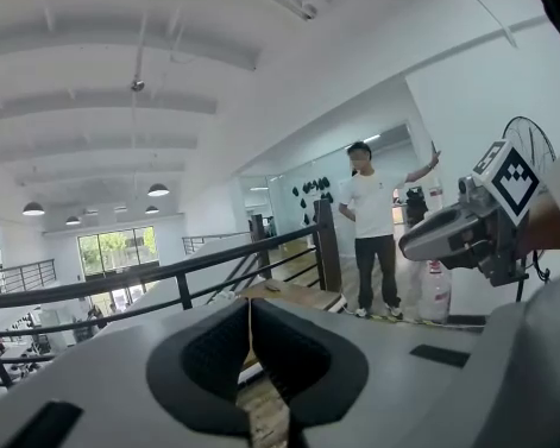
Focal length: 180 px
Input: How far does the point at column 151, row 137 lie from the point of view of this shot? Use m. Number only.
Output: 3.55
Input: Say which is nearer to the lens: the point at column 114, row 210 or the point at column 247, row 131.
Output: point at column 247, row 131
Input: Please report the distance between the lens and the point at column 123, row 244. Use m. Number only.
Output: 4.98
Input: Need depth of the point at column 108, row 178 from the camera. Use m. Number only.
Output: 4.04
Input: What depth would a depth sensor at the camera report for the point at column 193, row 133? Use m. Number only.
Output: 4.13
